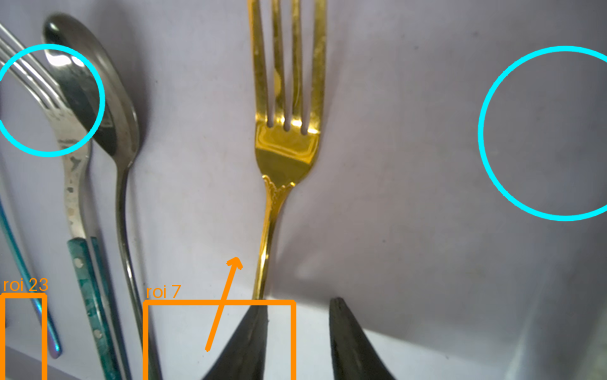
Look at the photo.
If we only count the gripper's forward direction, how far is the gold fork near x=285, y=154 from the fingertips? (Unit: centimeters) 1.8
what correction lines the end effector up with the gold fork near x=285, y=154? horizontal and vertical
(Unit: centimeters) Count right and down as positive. (-0.6, -6.2)
